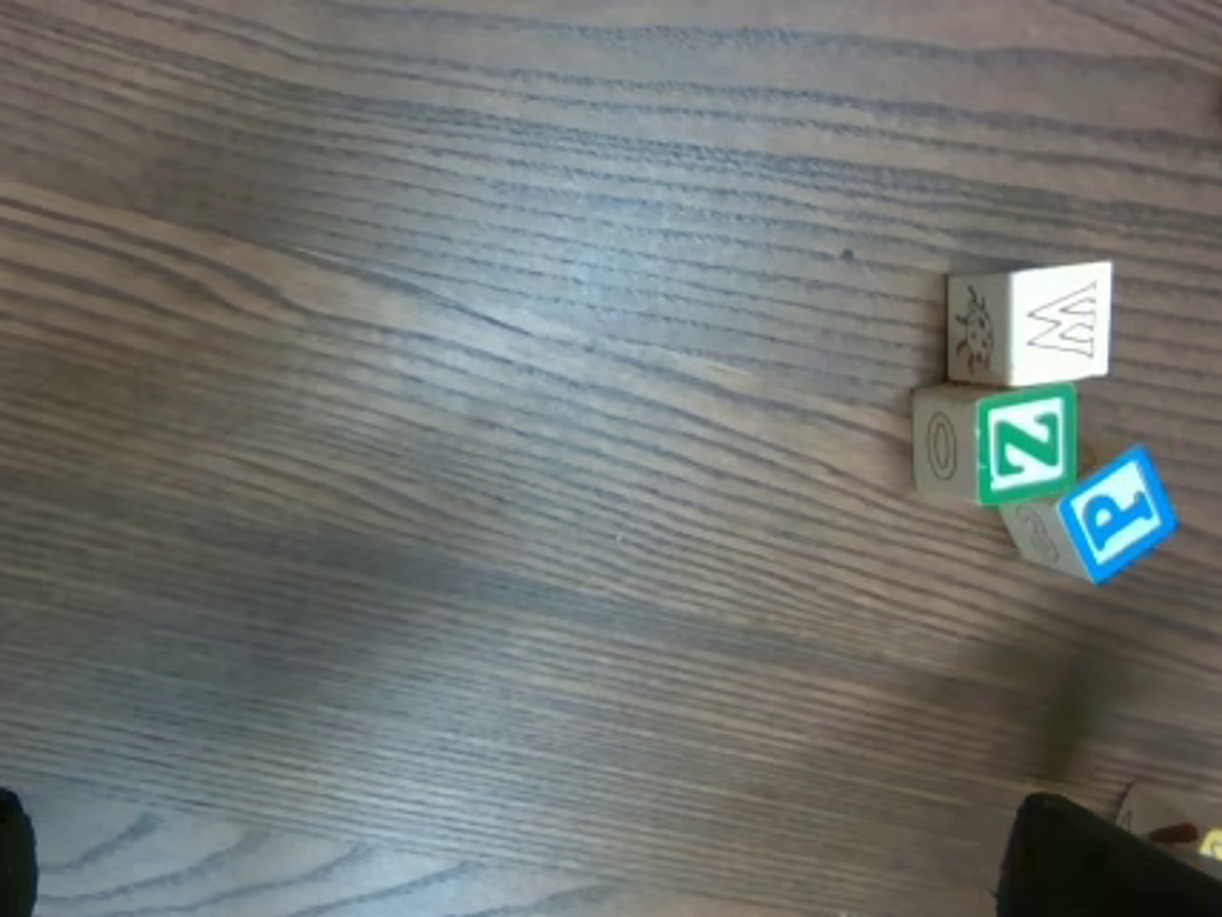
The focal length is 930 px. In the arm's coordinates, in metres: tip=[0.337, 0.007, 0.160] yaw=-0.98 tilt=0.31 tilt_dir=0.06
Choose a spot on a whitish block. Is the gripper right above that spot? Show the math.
Whitish block: pixel (1092, 529)
Where the gripper would land: (403, 522)
Error right in the picture ~ 0.191 m
Error up in the picture ~ -0.001 m
Picture right, in the arm's axes = (cos(yaw), sin(yaw)) = (cos(-0.98), sin(-0.98)) = (0.557, -0.830)
Picture up, in the arm's axes = (-sin(yaw), cos(yaw)) = (0.830, 0.557)
Move = error right * picture right + error up * picture up = 0.191 * (0.557, -0.830) + (-0.001) * (0.830, 0.557) = (0.106, -0.159) m
New position = tip + move = (0.337, 0.007) + (0.106, -0.159) = (0.443, -0.152) m
Distance to move = sqrt(0.106**2 + (-0.159)**2) = 0.191 m
Lined up (within 0.02 m)? 0.191 >= 0.02, so no
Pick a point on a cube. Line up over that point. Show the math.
Cube: pixel (1029, 315)
Where the gripper would land: (403, 522)
Error right in the picture ~ 0.162 m
Error up in the picture ~ 0.057 m
Picture right, in the arm's axes = (cos(yaw), sin(yaw)) = (cos(-0.98), sin(-0.98)) = (0.557, -0.830)
Picture up, in the arm's axes = (-sin(yaw), cos(yaw)) = (0.830, 0.557)
Move = error right * picture right + error up * picture up = 0.162 * (0.557, -0.830) + 0.057 * (0.830, 0.557) = (0.138, -0.103) m
New position = tip + move = (0.337, 0.007) + (0.138, -0.103) = (0.475, -0.096) m
Distance to move = sqrt(0.138**2 + (-0.103)**2) = 0.172 m
Lined up before the move (within 0.02 m)? 0.172 >= 0.02, so no
